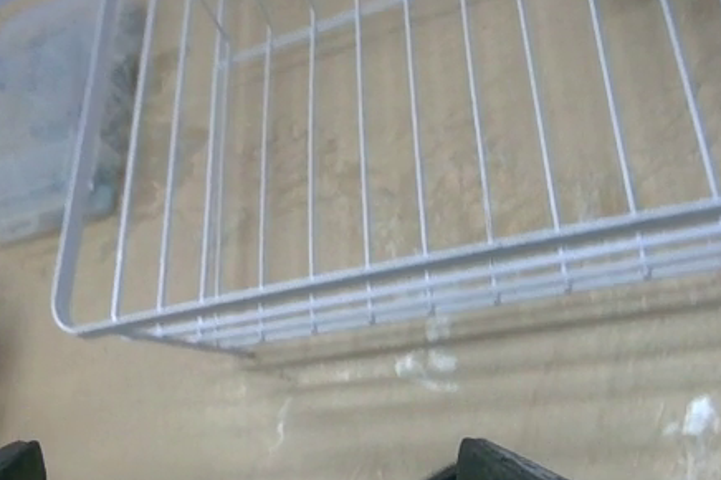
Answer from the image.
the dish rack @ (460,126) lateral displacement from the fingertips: 116 mm to the right.
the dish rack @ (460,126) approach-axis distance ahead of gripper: 253 mm.
